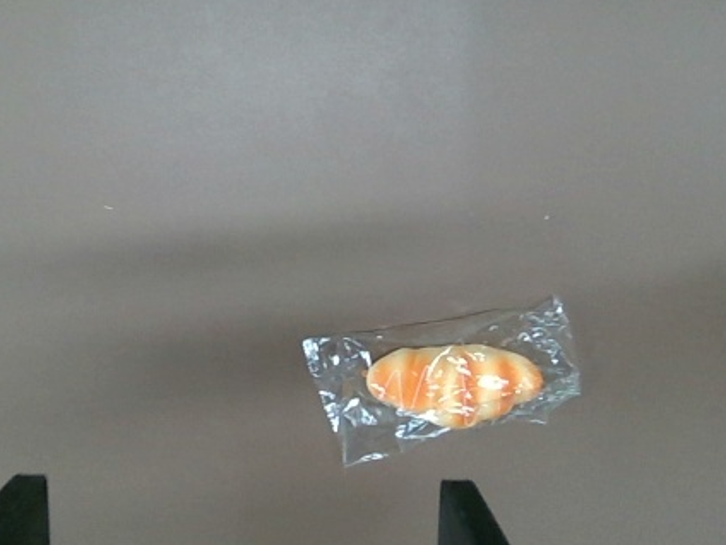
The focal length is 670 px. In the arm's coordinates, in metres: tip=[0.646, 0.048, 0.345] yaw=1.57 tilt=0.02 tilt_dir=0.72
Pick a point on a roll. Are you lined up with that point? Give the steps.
Roll: pixel (454, 384)
Going straight down, the gripper lands at: (261, 229)
Offset right in the picture ≈ 0.139 m
Offset up in the picture ≈ -0.112 m
Picture right, in the arm's axes = (cos(yaw), sin(yaw)) = (cos(1.57), sin(1.57)) = (0.001, 1.000)
Picture up, in the arm's axes = (-sin(yaw), cos(yaw)) = (-1.000, 0.001)
Move = offset right × picture right + offset up × picture up = 0.139 × (0.001, 1.000) + (-0.112) × (-1.000, 0.001) = (0.112, 0.139) m
New position = tip + move = (0.646, 0.048) + (0.112, 0.139) = (0.758, 0.187) m
Length of the move = √(0.112² + 0.139²) = 0.179 m
Lined up (within 0.02 m)? 0.179 ≥ 0.02, so no
